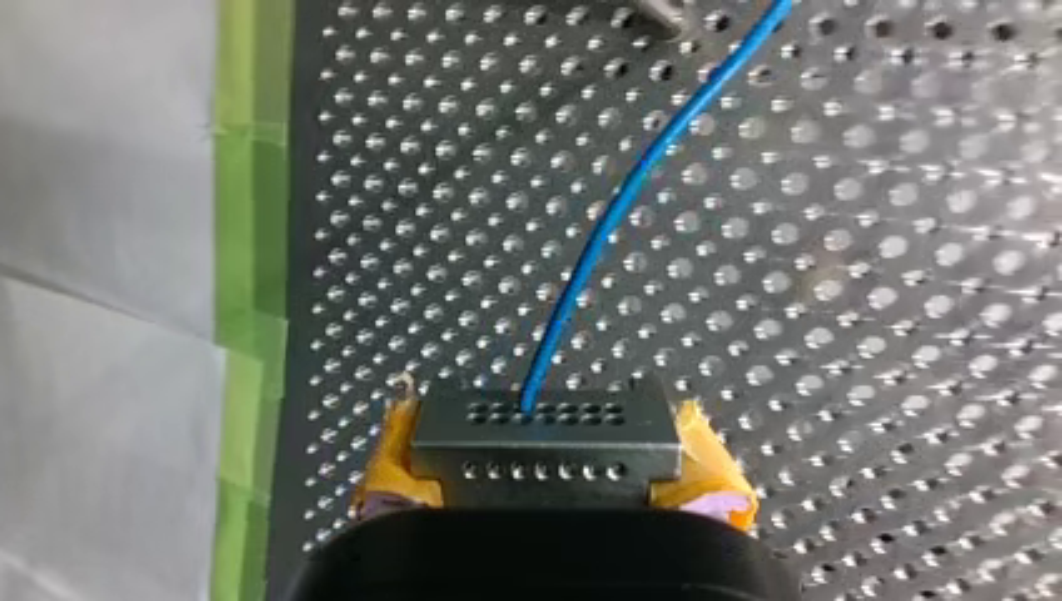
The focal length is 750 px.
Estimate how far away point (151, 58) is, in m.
0.427
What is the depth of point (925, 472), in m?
0.303
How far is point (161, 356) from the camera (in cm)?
46.4
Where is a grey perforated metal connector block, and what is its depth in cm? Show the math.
Location: (577, 454)
Opposite edges: (411, 450), (676, 441)
Apparent span = sqrt((676 - 411)^2 + (450 - 441)^2) = 265 px
Physical span ≈ 4.0 cm
Distance from the camera = focal length * physical span / apparent span = 750 * 4.0 / 265 = 11.3 cm
